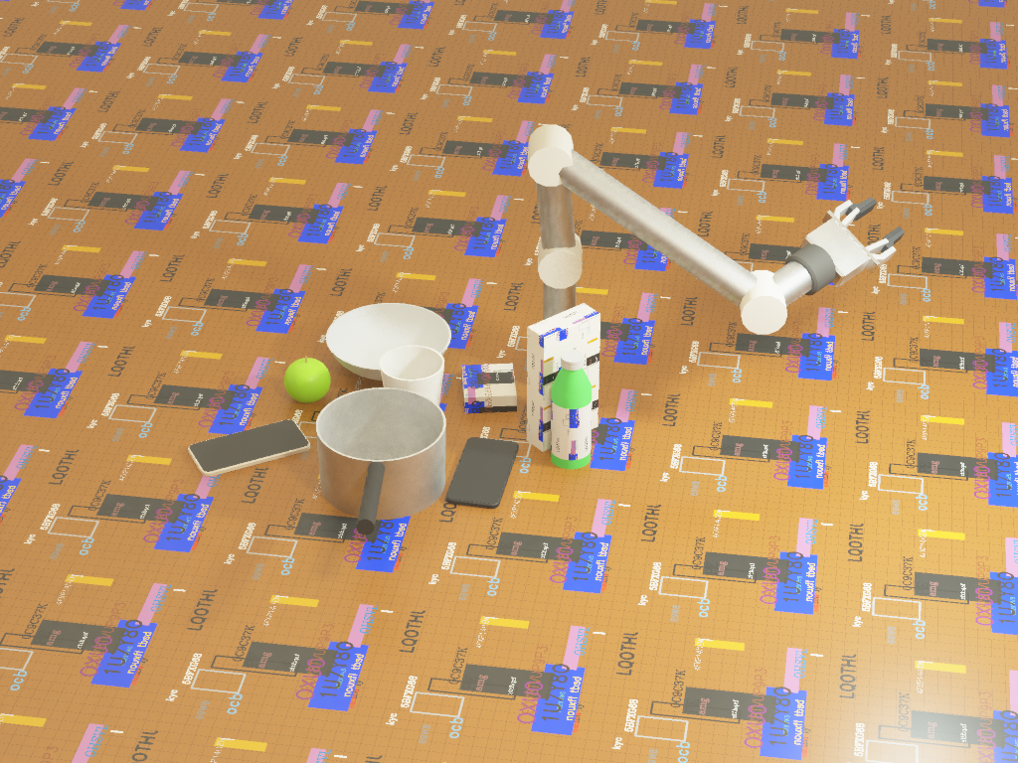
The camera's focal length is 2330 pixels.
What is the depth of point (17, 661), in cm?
279.2
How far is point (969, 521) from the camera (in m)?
3.024
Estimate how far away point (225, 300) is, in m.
3.479
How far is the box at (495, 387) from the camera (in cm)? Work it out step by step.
True size ~ 7.3 cm
Opposite edges: (463, 389), (515, 387)
Apparent size = sqrt((515 - 463)**2 + (389 - 387)**2) = 52 px
Distance from the camera = focal length * true size / apparent size = 2330 * 7.3 / 52 = 327.1 cm
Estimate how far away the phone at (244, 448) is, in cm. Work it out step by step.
True size ~ 15.3 cm
Opposite edges: (195, 462), (302, 433)
Apparent size = sqrt((302 - 195)**2 + (462 - 433)**2) = 111 px
Distance from the camera = focal length * true size / apparent size = 2330 * 15.3 / 111 = 321.2 cm
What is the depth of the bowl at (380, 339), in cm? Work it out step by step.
True size ~ 16.5 cm
Opposite edges: (335, 358), (439, 315)
Apparent size = sqrt((439 - 335)**2 + (358 - 315)**2) = 113 px
Distance from the camera = focal length * true size / apparent size = 2330 * 16.5 / 113 = 340.2 cm
